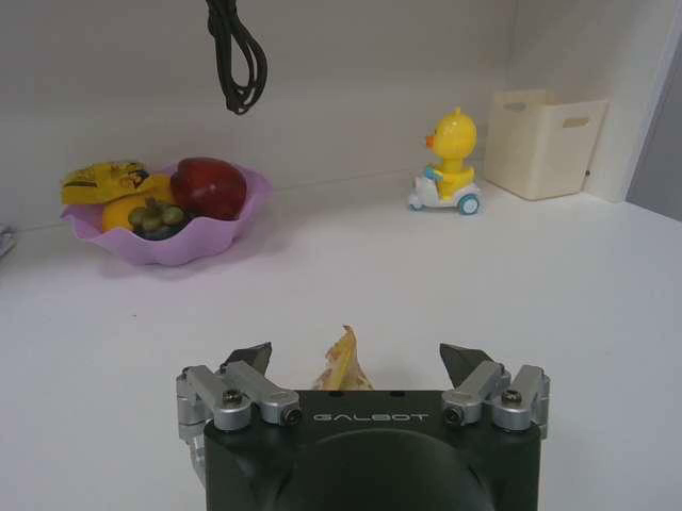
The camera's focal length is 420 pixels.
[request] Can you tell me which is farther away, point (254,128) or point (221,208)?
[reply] point (254,128)
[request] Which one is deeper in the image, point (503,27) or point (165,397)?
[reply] point (503,27)
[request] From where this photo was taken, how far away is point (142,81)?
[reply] 49.9 centimetres
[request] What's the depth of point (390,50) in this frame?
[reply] 57.9 centimetres
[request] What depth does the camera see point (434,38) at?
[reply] 59.1 centimetres
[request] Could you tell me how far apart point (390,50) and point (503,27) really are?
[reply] 18.7 centimetres
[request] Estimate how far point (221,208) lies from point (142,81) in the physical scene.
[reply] 19.2 centimetres
